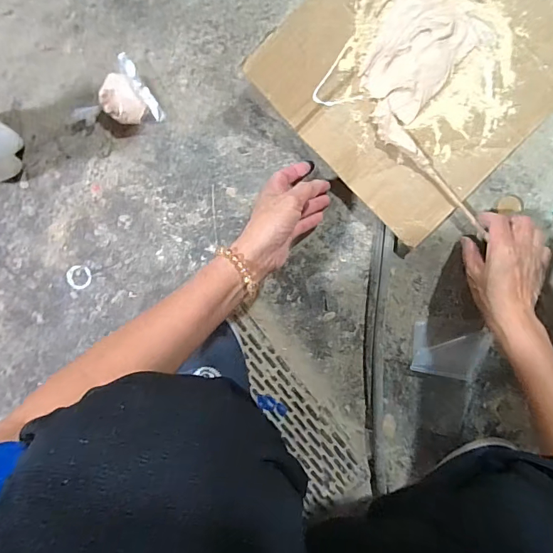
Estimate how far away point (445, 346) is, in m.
0.52
